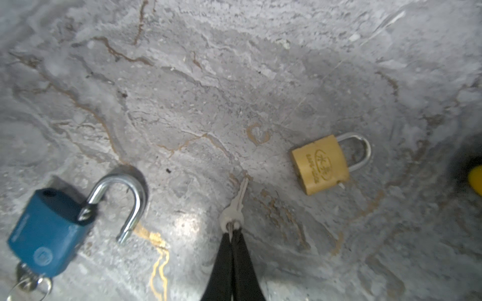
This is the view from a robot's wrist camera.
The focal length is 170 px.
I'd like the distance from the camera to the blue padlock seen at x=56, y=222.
~9.7 cm

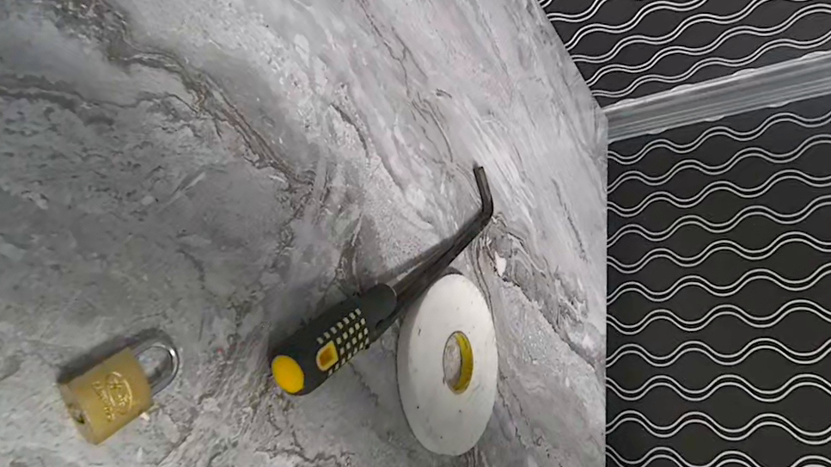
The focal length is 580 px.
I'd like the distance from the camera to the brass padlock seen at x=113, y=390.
~21.3 cm

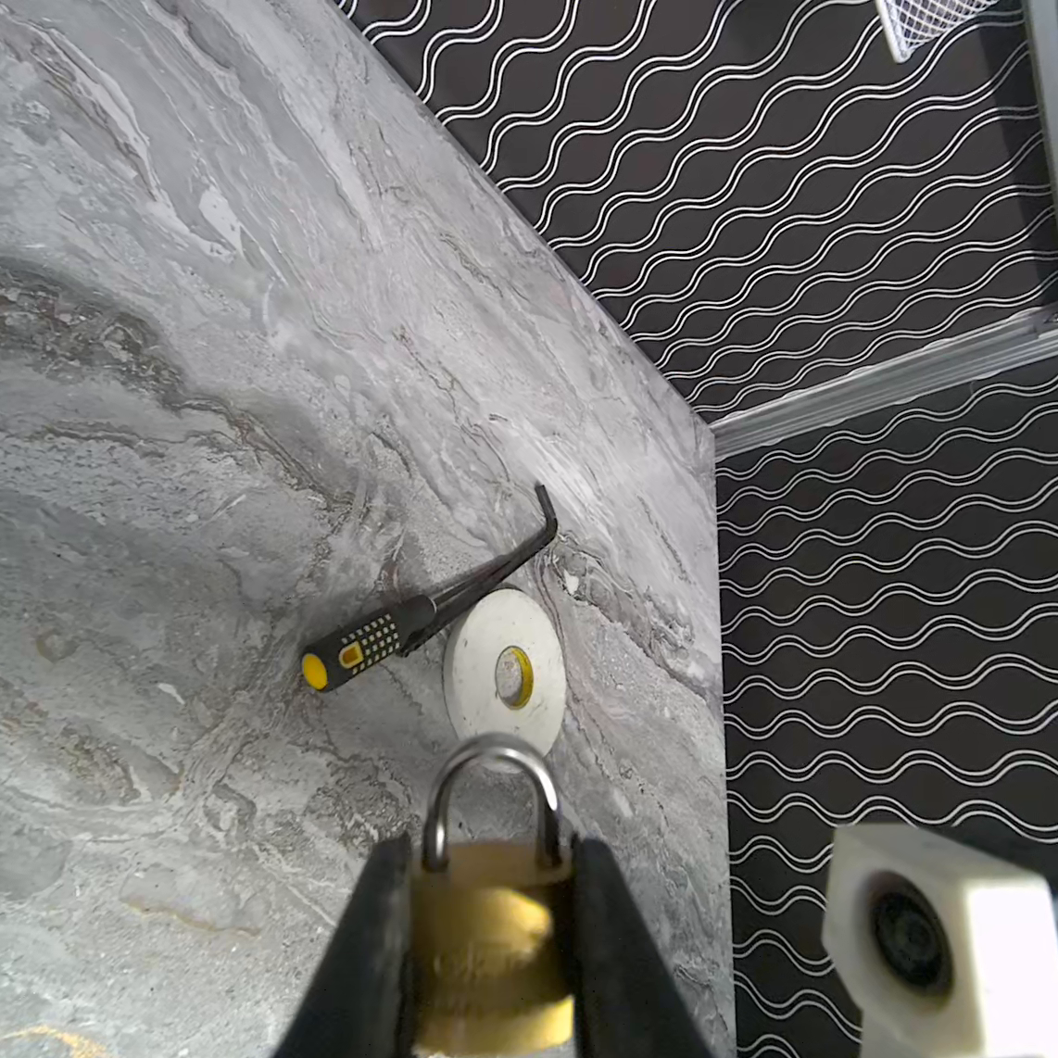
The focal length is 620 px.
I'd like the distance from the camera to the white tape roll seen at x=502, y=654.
~44.8 cm

